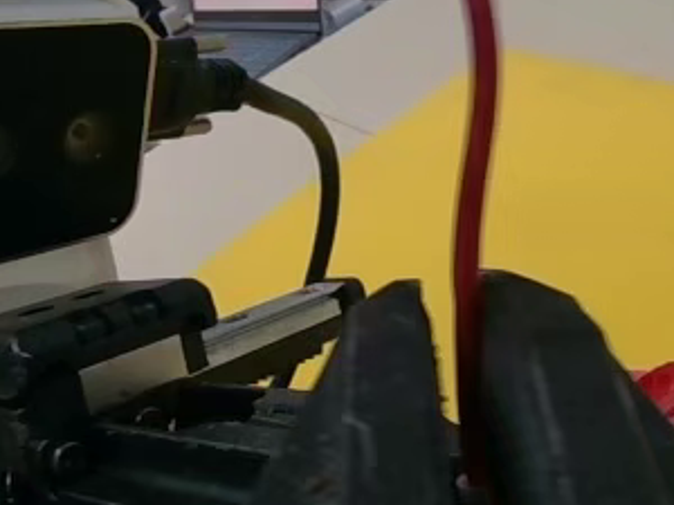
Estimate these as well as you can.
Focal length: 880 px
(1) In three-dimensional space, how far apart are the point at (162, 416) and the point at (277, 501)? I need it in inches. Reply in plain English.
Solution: The straight-line distance between the point at (162, 416) and the point at (277, 501) is 3.2 in.
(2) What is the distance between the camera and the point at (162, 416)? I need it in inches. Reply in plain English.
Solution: Measured from the camera, the point at (162, 416) is 5.7 in away.
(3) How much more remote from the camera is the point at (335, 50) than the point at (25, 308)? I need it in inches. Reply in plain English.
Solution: The depth of the point at (335, 50) exceeds that of the point at (25, 308) by 23.8 in.
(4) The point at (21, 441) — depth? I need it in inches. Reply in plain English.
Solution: The depth of the point at (21, 441) is 5.1 in.
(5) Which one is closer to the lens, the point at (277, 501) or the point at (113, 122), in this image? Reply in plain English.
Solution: Looking at the point at (277, 501) and the point at (113, 122), what sits nearer the lens is the point at (277, 501).
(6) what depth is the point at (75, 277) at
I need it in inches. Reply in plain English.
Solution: The point at (75, 277) sits 6.4 in from the camera.
